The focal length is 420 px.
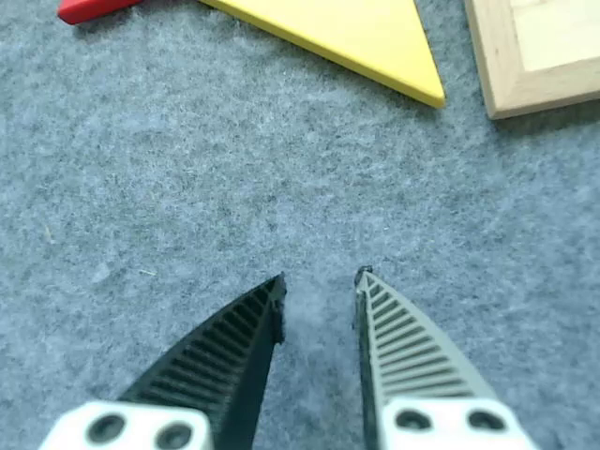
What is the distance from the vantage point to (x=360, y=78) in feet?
0.436

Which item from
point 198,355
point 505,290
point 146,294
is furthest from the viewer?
point 146,294

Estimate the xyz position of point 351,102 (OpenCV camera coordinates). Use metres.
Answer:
(0.016, -0.039, 0.133)

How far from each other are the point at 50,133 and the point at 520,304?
0.166 meters

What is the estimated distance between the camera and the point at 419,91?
12.2cm

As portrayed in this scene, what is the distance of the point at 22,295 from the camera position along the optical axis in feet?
0.502

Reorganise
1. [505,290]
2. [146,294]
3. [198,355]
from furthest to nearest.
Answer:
[146,294]
[505,290]
[198,355]

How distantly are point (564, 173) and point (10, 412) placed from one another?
0.200m

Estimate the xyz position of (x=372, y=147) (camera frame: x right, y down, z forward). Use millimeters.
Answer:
(23, -24, 131)

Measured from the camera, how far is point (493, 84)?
0.377ft

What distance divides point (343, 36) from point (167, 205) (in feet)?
0.256

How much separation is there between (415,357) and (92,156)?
0.126m

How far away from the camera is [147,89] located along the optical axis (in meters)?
0.147

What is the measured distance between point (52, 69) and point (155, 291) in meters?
0.089

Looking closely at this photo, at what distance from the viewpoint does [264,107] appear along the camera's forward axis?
13.8 cm

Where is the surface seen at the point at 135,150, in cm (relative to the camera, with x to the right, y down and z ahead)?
(-5.6, -2.6, 14.7)

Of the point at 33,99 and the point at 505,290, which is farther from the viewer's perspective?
the point at 33,99

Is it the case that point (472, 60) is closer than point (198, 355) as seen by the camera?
No

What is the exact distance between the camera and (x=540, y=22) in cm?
12.0

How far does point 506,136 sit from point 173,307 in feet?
0.383

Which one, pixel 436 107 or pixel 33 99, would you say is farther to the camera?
pixel 33 99

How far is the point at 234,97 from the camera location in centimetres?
14.0

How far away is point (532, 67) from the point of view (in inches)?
4.72
